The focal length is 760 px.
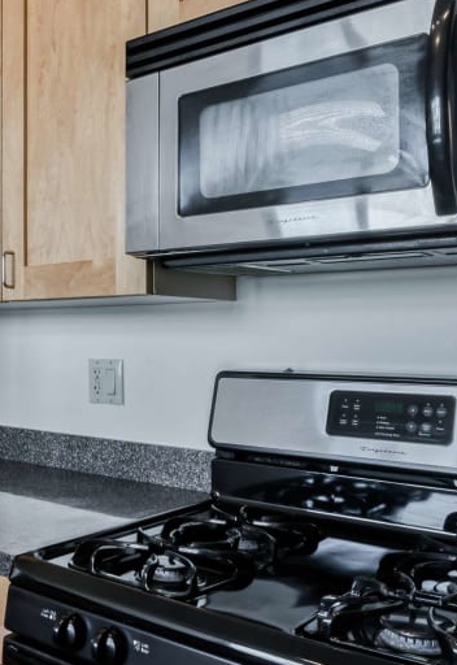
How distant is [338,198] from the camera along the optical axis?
3.79ft

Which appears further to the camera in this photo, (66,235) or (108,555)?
(66,235)

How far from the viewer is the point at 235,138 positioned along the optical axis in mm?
1280

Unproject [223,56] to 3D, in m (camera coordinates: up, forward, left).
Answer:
(0.48, 1.29, 0.01)

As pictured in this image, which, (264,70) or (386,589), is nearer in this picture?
(386,589)

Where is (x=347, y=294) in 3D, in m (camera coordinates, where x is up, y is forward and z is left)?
(0.08, 1.50, -0.23)

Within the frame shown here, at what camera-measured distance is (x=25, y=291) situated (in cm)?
165

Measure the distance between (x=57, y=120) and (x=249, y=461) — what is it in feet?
2.68

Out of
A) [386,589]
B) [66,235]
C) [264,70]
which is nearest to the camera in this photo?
[386,589]

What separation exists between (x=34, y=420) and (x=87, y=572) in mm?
1053

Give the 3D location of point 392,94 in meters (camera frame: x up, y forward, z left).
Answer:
(0.35, 1.10, -0.24)

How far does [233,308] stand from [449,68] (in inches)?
30.4

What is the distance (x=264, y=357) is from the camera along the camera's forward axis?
162 cm

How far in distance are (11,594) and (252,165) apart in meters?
0.77

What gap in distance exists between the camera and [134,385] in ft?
6.09

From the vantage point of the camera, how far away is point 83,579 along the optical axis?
1.08m

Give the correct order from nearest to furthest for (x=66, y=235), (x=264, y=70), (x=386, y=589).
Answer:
(x=386, y=589) < (x=264, y=70) < (x=66, y=235)

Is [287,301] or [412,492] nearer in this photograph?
[412,492]

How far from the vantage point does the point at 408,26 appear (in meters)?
1.08

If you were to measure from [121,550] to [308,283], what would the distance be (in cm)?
66

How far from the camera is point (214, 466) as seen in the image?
5.09ft

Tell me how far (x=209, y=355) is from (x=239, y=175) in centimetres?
54

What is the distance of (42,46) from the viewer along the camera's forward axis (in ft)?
5.30
